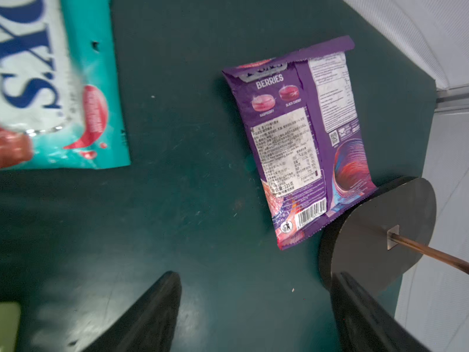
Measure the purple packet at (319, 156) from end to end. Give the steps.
Real size: about 15.4 cm
Edges: (287, 54), (338, 215)
Apparent size = sqrt((338 - 287)^2 + (215 - 54)^2) = 169 px
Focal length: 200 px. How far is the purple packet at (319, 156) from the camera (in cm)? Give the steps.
Depth = focal length * real size / apparent size = 200 * 15.4 / 169 = 18.2 cm
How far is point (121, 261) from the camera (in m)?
0.141
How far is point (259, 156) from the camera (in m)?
0.161
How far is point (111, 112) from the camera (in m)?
0.121
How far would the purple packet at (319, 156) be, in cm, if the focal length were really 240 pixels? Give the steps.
Depth = focal length * real size / apparent size = 240 * 15.4 / 169 = 21.9 cm
